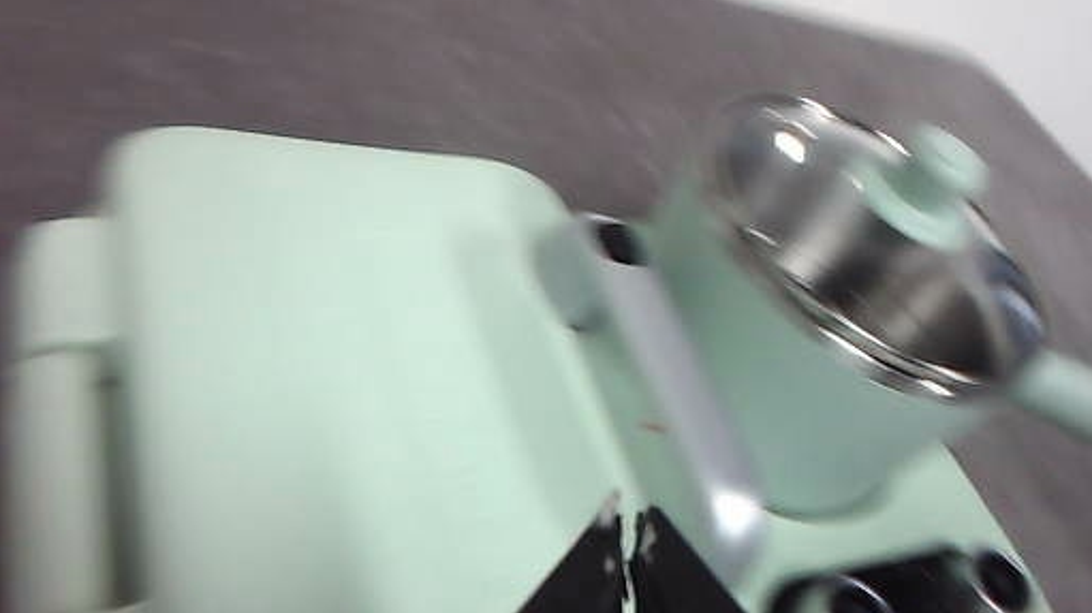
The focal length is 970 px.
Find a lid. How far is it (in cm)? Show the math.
Position in the image: (858, 221)
Opposite edges: (744, 100), (1024, 361)
Span in the image = sqrt((1024 - 744)**2 + (361 - 100)**2) = 383 px
Real span ~ 14.9 cm
Depth = focal length * real span / span in the image = 970 * 14.9 / 383 = 37.7 cm
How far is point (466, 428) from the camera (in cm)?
29.3
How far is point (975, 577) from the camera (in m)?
0.38
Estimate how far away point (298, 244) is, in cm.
31.6
